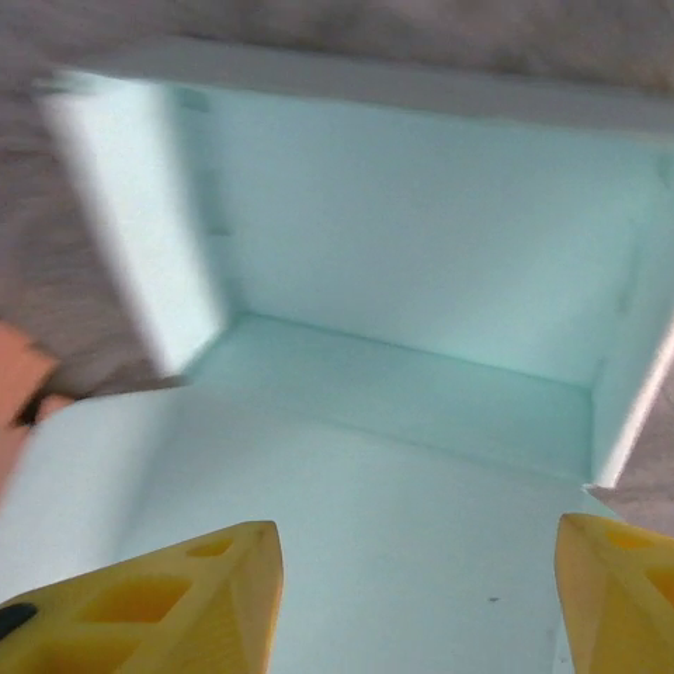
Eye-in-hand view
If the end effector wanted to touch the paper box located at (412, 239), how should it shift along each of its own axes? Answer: left by 0.1 cm, up by 2.5 cm, forward by 10.5 cm
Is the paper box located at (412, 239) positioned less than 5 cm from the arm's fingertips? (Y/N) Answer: N
